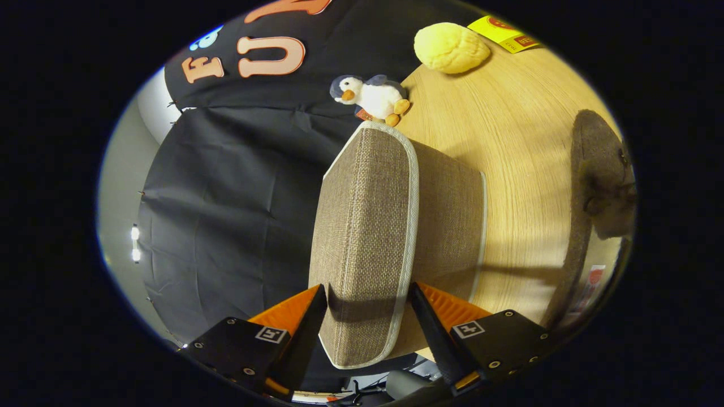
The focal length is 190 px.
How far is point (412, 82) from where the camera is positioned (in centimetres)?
40.1

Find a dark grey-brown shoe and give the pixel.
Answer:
(599, 186)

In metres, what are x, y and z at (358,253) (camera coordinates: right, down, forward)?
(-0.006, 0.032, 0.119)

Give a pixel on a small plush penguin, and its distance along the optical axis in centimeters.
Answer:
(373, 96), 39.1 centimeters

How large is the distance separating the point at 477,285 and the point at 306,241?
0.77m

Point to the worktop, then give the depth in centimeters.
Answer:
(509,130), 17.0 centimeters

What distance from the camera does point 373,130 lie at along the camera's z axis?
134 mm

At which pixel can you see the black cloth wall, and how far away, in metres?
(226, 198), 0.700 metres

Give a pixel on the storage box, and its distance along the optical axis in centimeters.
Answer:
[390,226], 12.9 centimeters

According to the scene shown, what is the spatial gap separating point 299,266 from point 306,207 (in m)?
0.32

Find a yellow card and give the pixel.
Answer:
(503,34)

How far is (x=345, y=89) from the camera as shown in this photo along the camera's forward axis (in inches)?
14.53

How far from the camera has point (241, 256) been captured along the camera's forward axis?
689 mm

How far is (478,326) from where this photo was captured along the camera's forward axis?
6.4 centimetres

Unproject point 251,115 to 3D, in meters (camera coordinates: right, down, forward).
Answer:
(-0.630, -0.595, 0.735)

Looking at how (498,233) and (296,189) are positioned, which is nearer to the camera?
(498,233)

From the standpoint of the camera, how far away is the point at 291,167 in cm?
84.3

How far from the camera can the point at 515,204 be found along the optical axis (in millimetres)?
166

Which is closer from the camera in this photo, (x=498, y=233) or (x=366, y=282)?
(x=366, y=282)

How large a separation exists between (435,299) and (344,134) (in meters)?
0.96

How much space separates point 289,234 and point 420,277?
76.5 cm

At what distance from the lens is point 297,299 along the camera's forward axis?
0.383 ft

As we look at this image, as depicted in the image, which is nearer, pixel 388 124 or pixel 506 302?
pixel 506 302
